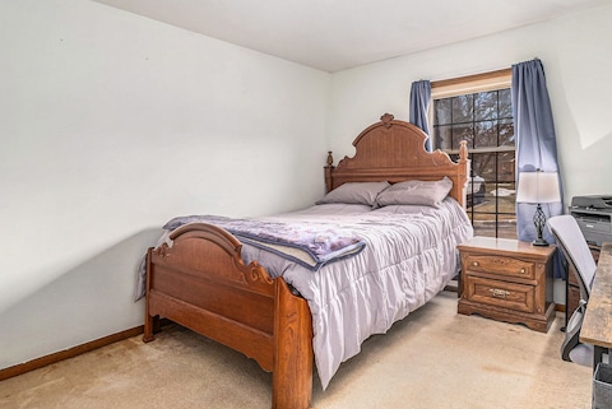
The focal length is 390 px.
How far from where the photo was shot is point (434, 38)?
358 cm

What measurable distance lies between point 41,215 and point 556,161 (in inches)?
154

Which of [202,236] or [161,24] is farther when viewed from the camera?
[161,24]

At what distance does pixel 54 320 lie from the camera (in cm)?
278

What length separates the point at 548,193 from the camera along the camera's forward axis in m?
2.96

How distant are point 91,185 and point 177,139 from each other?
0.77 m

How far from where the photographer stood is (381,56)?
13.6 ft

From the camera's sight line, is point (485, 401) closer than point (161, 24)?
Yes

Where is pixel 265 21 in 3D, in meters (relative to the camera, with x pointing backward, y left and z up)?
(-3.17, 0.33, 1.53)

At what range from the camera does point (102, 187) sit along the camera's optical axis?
294cm

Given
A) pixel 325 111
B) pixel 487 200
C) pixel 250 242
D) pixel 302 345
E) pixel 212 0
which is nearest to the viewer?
pixel 302 345

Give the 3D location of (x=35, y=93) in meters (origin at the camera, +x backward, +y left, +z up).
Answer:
(-2.61, 1.78, 0.74)

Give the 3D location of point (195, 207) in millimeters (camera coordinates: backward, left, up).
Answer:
(-3502, 967, -14)

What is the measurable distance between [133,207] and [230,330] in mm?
1382

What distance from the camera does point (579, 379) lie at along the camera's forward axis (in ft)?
7.40

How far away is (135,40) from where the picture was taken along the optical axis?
10.1 ft

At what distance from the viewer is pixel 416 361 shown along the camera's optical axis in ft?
8.37

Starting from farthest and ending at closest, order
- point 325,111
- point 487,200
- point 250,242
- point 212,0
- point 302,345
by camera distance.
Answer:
point 325,111 > point 487,200 > point 212,0 > point 250,242 > point 302,345

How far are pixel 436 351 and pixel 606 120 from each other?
7.40 feet

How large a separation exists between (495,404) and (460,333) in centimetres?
90

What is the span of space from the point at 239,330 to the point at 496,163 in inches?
115

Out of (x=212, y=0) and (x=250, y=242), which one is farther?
(x=212, y=0)

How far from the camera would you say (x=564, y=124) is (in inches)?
125
